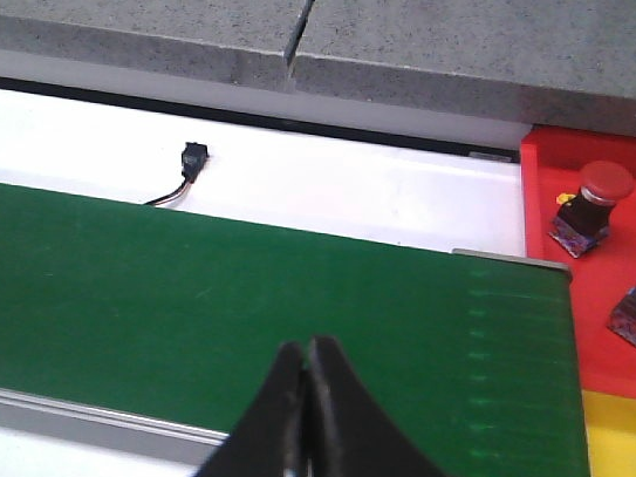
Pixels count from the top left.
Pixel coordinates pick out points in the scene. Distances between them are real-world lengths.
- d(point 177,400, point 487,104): 0.348 metres
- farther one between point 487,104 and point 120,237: Point 487,104
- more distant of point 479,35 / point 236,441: Point 479,35
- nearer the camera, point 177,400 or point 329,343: Point 329,343
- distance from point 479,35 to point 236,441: 0.507 metres
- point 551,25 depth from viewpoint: 0.529 metres
